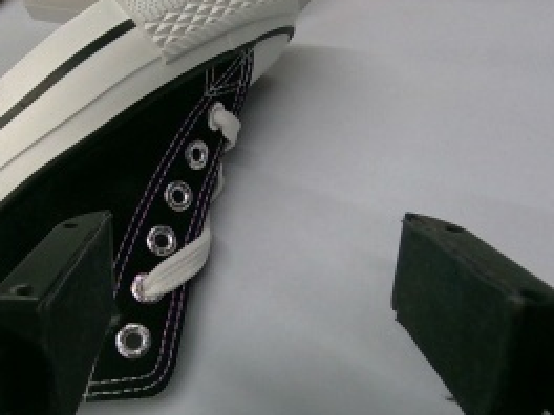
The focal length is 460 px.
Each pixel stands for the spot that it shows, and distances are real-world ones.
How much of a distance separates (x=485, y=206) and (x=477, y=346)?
8.6cm

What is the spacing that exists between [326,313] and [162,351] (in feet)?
0.161

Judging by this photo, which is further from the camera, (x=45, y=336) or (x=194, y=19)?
(x=194, y=19)

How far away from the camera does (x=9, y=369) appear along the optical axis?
0.061 m

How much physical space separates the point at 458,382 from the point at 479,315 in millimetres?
14

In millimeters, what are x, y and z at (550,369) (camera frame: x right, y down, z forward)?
(39, 23, 72)

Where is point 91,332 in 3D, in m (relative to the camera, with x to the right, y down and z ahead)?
(-0.034, 0.023, 0.079)

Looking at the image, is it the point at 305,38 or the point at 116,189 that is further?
the point at 305,38

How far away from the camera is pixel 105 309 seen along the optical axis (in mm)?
87

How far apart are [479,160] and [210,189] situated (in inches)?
3.61

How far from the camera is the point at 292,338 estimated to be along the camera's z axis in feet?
0.442

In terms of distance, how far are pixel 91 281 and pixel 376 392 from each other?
8.0cm

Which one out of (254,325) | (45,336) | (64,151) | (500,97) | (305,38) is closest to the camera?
(45,336)

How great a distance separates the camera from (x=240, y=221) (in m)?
0.166

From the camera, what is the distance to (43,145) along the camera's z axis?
4.57 inches

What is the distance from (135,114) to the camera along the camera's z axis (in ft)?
0.426

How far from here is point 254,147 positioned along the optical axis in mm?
190

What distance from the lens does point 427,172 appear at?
0.166 metres

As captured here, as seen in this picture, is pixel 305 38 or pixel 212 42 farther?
pixel 305 38

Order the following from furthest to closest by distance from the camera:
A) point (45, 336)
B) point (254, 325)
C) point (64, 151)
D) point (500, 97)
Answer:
point (500, 97) > point (254, 325) > point (64, 151) > point (45, 336)

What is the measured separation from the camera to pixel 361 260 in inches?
5.81

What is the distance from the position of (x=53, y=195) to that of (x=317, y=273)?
83mm

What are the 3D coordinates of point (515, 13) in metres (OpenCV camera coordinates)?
(0.102, -0.084, 0.214)
